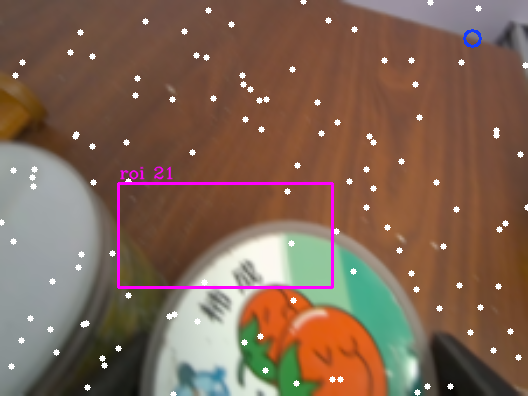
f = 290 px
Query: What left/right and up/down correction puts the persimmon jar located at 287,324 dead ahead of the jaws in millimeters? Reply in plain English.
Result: 1 millimeter to the left and 21 millimeters up to line up with the persimmon jar located at 287,324.
